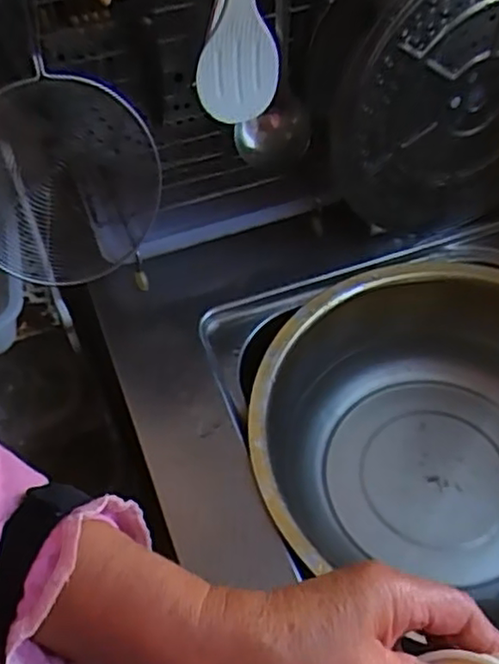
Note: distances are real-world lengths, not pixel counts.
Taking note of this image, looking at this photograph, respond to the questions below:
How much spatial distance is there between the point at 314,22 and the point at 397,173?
0.521 ft

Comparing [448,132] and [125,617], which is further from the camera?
[448,132]

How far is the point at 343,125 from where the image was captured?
62.6 cm

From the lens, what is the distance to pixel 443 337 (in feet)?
2.406

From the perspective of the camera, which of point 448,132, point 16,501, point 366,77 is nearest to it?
point 16,501

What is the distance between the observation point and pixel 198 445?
597 millimetres

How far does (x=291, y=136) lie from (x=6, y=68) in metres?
0.248

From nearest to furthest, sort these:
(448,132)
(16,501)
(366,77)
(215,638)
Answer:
(215,638), (16,501), (366,77), (448,132)

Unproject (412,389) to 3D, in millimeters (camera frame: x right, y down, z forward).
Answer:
(182, 65, 740)

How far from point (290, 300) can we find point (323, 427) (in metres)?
0.139

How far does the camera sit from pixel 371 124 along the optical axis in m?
0.618

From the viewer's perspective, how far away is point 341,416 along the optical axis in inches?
28.42

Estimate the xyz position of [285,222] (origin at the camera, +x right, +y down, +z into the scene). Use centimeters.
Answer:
(3.7, -11.2, 71.0)

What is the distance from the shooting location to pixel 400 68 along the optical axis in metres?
0.605

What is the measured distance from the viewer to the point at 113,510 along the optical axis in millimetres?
307

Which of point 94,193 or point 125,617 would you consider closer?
point 125,617

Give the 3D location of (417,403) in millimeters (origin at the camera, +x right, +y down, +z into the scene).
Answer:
(187, 81, 735)

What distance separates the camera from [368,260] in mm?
719

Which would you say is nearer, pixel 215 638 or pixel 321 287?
pixel 215 638

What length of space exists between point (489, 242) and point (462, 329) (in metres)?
0.108

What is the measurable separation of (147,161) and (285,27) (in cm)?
18.7

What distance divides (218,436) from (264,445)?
0.043 m

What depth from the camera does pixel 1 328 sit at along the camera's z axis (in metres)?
0.635
